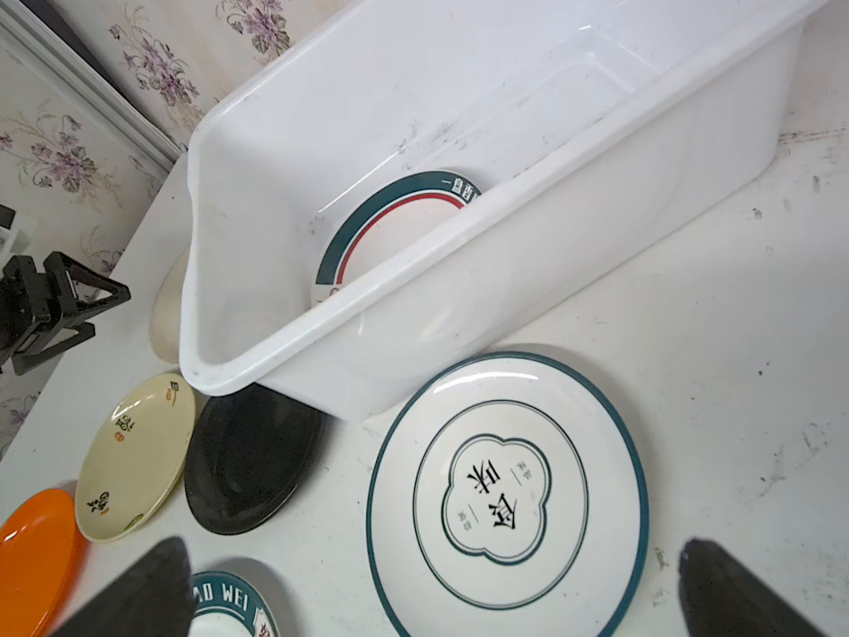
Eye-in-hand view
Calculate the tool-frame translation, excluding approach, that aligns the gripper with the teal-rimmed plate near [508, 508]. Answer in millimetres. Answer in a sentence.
The in-plane displacement from the gripper axis to the teal-rimmed plate near [508, 508] amounts to 52 mm right and 178 mm down.
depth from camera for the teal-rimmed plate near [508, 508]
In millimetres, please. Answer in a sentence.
In camera coordinates, the teal-rimmed plate near [508, 508] has a depth of 319 mm.
